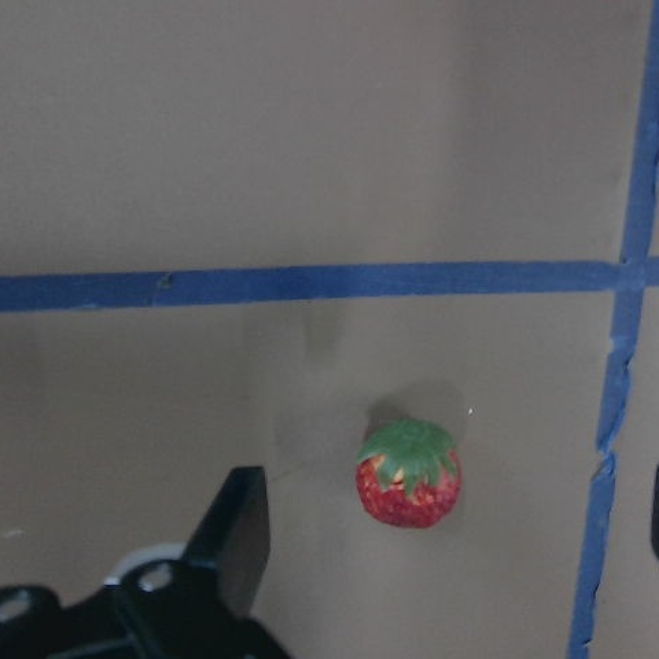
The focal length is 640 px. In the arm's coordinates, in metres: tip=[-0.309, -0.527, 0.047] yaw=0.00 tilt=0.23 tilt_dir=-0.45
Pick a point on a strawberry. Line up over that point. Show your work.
Strawberry: pixel (408, 474)
Going straight down, the gripper lands at: (427, 421)
Offset right in the image ≈ -0.008 m
Offset up in the image ≈ -0.009 m
Image right, in the arm's axes = (cos(yaw), sin(yaw)) = (cos(0.00), sin(0.00)) = (1.000, 0.000)
Image up, in the arm's axes = (-sin(yaw), cos(yaw)) = (0.000, 1.000)
Move = offset right × image right + offset up × image up = -0.008 × (1.000, 0.000) + (-0.009) × (0.000, 1.000) = (-0.008, -0.009) m
New position = tip + move = (-0.309, -0.527) + (-0.008, -0.009) = (-0.317, -0.536) m
Distance to move = √((-0.008)² + (-0.009)²) = 0.012 m
Lined up already (within 0.02 m)? 0.012 < 0.02, so yes
